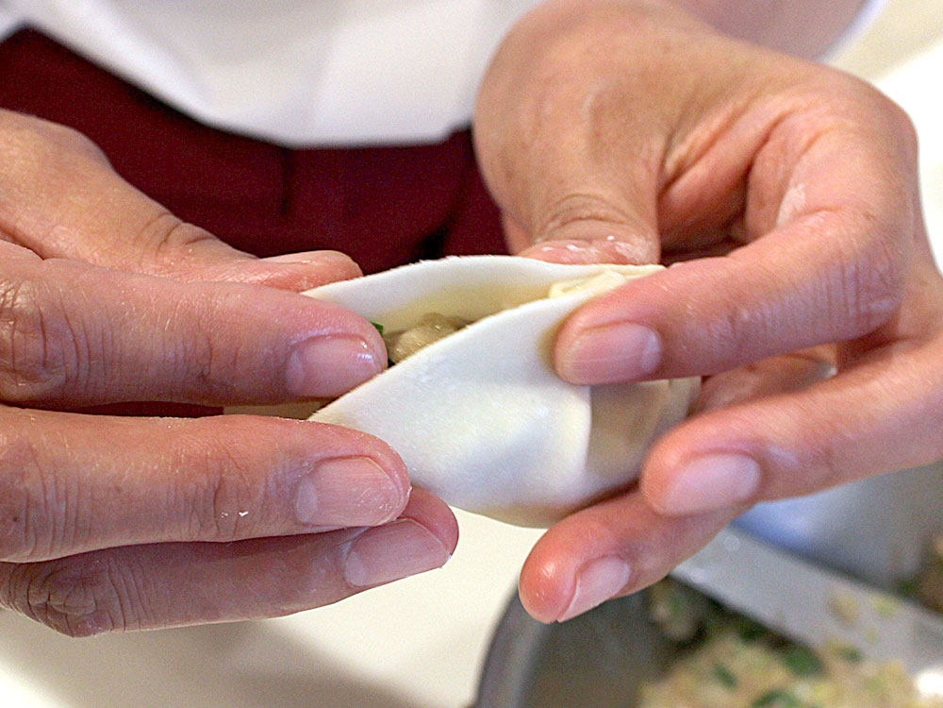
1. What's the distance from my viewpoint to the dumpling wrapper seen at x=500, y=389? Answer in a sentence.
The dumpling wrapper seen at x=500, y=389 appears at a camera distance of 0.201 metres.
